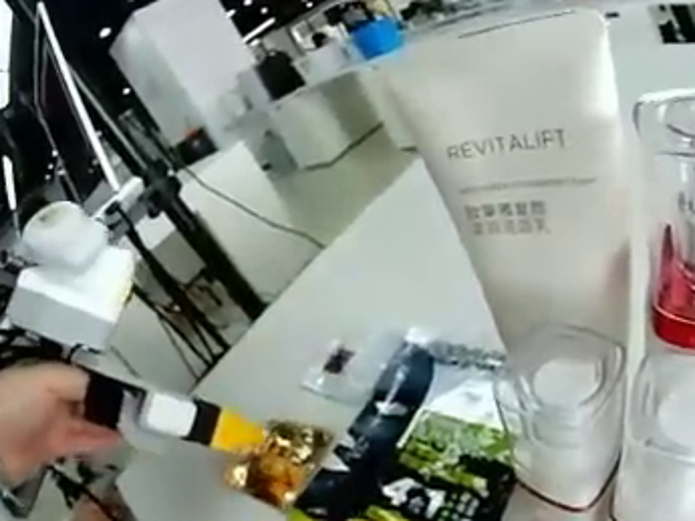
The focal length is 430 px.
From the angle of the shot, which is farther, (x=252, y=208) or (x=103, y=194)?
(x=252, y=208)

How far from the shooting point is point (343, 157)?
3.64 meters

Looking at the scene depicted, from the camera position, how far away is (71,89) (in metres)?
0.35

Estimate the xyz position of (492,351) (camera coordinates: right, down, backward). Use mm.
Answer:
(91, 54, -251)

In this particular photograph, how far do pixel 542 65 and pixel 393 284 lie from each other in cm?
30.0

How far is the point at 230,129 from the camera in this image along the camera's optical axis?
390.7cm

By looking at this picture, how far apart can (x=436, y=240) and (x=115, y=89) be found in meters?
4.67

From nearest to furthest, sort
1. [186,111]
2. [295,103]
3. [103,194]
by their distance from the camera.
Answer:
[103,194] → [295,103] → [186,111]

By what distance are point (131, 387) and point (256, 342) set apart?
0.672 ft

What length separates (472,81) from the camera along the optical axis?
0.300 feet

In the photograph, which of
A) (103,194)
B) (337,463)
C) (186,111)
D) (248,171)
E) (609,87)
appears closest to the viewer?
(609,87)

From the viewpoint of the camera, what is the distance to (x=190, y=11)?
3.52 metres

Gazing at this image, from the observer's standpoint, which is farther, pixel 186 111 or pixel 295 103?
pixel 186 111

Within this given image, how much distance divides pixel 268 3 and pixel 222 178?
348.7cm

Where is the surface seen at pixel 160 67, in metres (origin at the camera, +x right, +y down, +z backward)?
(-1.745, -1.947, -3.538)

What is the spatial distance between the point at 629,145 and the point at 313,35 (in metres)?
5.07

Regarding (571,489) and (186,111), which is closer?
(571,489)

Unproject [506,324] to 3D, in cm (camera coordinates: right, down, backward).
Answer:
(5.0, 1.9, -12.6)

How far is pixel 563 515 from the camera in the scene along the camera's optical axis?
3.63 inches

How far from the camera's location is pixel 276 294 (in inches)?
86.31

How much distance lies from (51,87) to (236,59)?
391.0 cm

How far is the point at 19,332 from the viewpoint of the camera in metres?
0.18

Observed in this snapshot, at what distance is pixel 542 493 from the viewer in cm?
9.5
